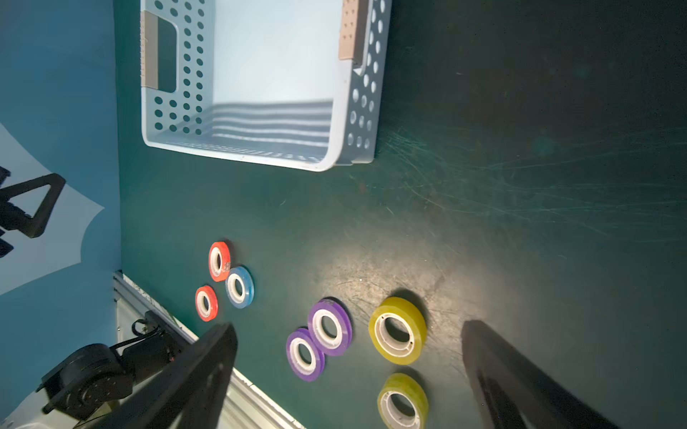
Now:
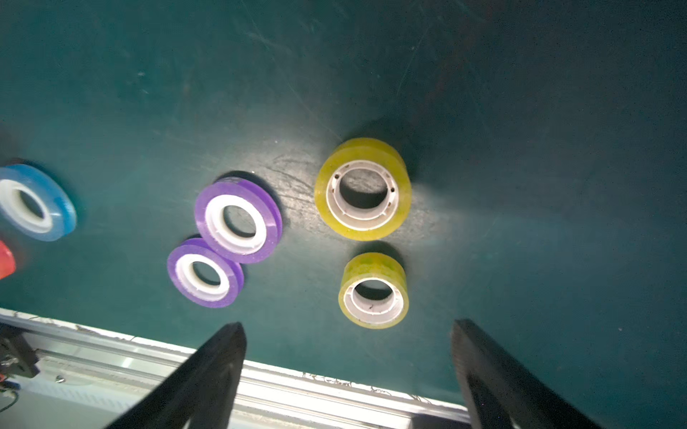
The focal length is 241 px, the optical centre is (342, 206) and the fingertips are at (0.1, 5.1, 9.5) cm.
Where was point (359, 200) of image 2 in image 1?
[397, 334]
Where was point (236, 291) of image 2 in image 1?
[318, 372]
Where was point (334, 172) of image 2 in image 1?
[381, 315]
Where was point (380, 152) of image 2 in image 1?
[404, 312]
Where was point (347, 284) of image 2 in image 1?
[384, 391]
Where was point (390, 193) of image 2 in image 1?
[411, 336]
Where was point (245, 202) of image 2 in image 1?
[334, 316]
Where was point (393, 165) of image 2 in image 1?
[411, 322]
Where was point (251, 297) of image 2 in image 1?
[327, 380]
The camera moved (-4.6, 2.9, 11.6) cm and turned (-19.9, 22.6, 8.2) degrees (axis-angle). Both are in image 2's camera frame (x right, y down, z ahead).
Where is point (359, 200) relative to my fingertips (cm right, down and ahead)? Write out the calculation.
In image 1: (397, 334)
Lens distortion: small
With the camera's turn undone = (397, 334) rotated by (19.9, -22.6, -8.2) degrees = (309, 237)
Disparity in x = 309 - 359 = -50 px
Pixels from centre = 309 - 342 = -33 px
Depth = (focal length * move right - pixels from centre * move ahead) / disparity = (241 * (-4.6) - (-33) * 11.6) / (-50) = (-1108.6 - (-382.8)) / (-50) = -725.8 / (-50) = 14.5 cm
Right of the camera = (x - centre x) * depth / focal length = (359 - 342) * 14.5 / 241 = 1.0 cm
Down from the camera = (y - centre y) * depth / focal length = (200 - 206) * 14.5 / 241 = -0.4 cm
Offset = (right, down, depth) - fingertips = (1.0, -0.4, 14.5) - (0.1, 5.1, 9.5) = (0.9, -5.5, 5.0) cm
Between the fingers? no
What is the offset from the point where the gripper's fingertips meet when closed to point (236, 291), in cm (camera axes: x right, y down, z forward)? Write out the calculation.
In image 1: (318, 372)
Lens distortion: small
With the camera's turn undone = (318, 372) rotated by (19.9, -22.6, -8.2) degrees = (243, 286)
Disparity in x = 243 - 236 = 7 px, too small to triangulate
Depth: about 17.4 cm
Right of the camera: about -7.7 cm
Down from the camera: about 5.7 cm
Offset = (right, down, depth) - fingertips = (-7.7, 5.7, 17.4) - (0.1, 5.1, 9.5) = (-7.8, 0.6, 7.9) cm
Between the fingers? no
